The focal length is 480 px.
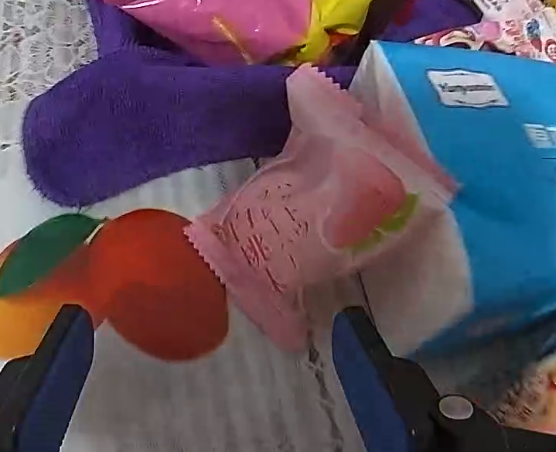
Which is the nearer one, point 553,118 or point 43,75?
point 553,118

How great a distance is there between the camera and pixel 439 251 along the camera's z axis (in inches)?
4.61

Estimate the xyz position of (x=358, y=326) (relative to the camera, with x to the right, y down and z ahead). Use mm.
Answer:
(18, 23, 105)

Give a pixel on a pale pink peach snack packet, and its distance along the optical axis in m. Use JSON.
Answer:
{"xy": [312, 230], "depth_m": 0.125}

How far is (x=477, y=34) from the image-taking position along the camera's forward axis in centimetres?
21.2

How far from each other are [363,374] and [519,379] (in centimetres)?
6.8

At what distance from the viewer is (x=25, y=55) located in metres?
0.18

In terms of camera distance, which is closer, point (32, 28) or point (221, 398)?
point (221, 398)

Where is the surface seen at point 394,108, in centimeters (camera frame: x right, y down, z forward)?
(3.4, -3.3, 13.1)

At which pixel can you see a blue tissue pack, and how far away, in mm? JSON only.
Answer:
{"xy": [530, 183], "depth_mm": 121}

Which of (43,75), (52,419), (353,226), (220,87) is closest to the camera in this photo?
(52,419)

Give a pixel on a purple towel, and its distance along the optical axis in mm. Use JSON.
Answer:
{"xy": [143, 118], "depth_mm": 143}

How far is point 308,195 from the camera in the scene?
0.422 ft

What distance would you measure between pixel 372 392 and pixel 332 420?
55mm

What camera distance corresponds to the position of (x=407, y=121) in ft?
0.41

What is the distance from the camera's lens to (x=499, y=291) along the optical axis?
10.8cm

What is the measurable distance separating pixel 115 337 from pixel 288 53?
0.11 meters

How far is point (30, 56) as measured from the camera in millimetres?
176

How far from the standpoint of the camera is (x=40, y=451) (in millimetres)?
73
